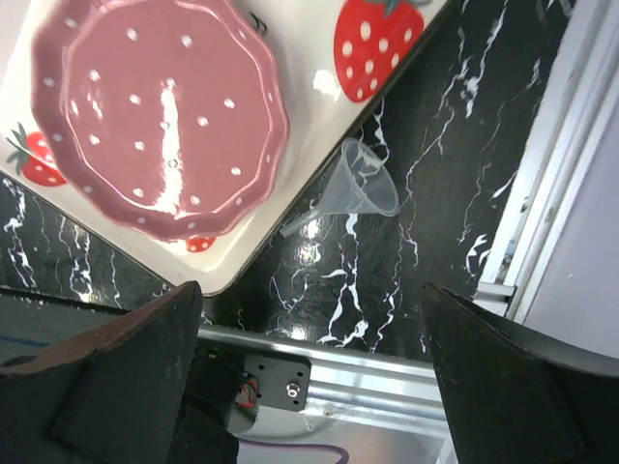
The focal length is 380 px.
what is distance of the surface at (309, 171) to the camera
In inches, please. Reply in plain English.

The distance between the lens and the surface at (309, 171) is 11.6 in.

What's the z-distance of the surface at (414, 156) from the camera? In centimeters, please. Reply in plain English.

The distance between the lens and the surface at (414, 156) is 29.7 cm.

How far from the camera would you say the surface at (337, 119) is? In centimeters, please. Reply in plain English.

From the lens, the surface at (337, 119) is about 28.3 cm away.

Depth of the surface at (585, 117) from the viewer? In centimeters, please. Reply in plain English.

Relative to the camera, the surface at (585, 117) sits at a depth of 27.3 cm.

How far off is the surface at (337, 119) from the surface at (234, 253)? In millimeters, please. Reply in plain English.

The surface at (234, 253) and the surface at (337, 119) are 144 mm apart.

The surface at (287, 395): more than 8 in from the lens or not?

yes

